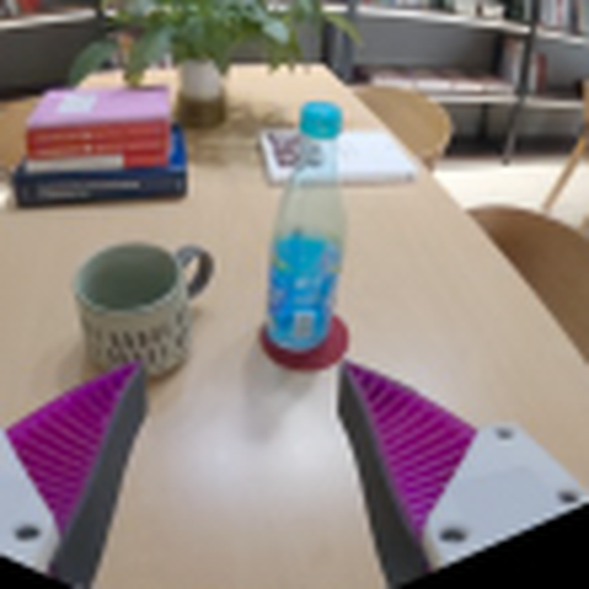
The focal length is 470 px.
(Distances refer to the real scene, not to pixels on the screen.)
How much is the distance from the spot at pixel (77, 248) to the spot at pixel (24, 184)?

5.8 inches.

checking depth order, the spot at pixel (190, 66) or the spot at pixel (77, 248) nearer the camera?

The spot at pixel (77, 248).

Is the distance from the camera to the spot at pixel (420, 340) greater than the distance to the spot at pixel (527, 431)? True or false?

True.

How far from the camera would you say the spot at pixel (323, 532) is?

12.5 inches.

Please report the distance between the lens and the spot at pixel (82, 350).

16.6 inches.

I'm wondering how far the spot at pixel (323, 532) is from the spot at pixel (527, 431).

8.2 inches.

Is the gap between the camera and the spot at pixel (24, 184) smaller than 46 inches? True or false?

True.

